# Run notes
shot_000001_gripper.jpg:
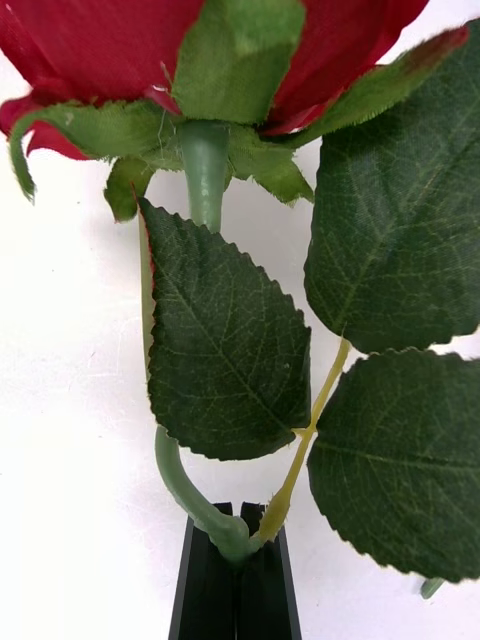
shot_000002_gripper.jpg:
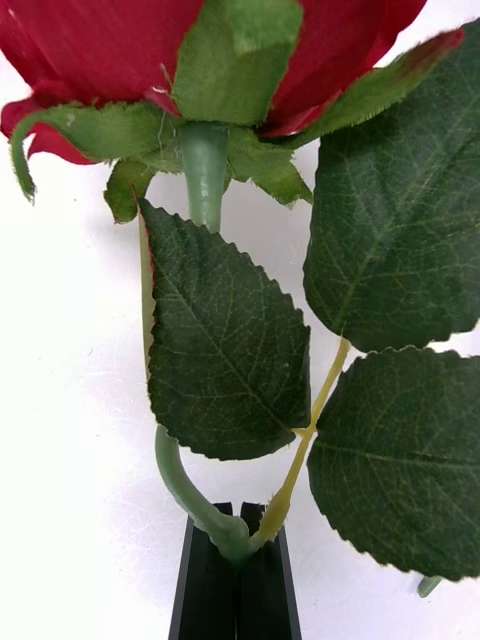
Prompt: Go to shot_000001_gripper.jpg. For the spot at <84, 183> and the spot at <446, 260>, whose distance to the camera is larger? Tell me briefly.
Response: The farther one is the spot at <84, 183>.

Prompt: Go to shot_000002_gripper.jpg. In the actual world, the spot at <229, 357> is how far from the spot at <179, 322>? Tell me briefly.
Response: They're about 11 mm apart.

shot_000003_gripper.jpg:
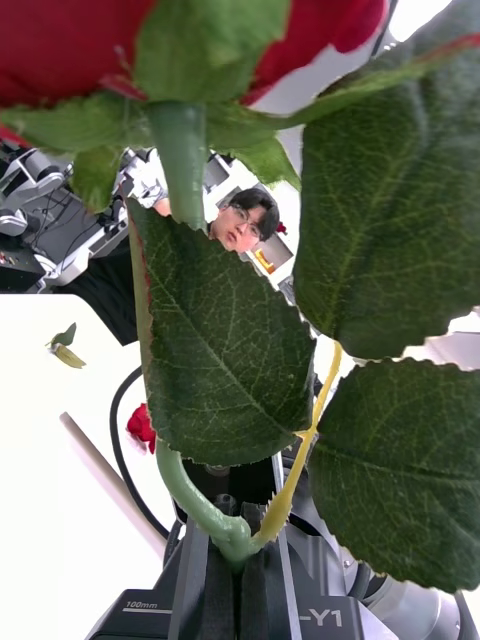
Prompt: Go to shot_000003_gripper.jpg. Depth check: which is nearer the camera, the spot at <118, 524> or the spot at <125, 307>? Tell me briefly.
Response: The closer one is the spot at <118, 524>.

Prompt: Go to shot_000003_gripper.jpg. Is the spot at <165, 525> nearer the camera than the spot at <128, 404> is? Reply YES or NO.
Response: YES.

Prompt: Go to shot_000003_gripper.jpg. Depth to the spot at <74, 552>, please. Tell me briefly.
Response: Maybe 450 mm.

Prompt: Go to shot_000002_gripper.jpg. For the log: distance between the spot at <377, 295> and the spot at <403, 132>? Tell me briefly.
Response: That's roughly 27 mm.

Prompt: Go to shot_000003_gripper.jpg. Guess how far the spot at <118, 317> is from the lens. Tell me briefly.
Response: I'd estimate 1317 mm.

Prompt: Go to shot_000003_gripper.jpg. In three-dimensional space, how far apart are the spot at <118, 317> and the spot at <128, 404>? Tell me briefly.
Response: I get 584 mm.

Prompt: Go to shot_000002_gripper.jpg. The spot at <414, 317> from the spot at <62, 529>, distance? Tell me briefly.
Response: Approximately 183 mm.

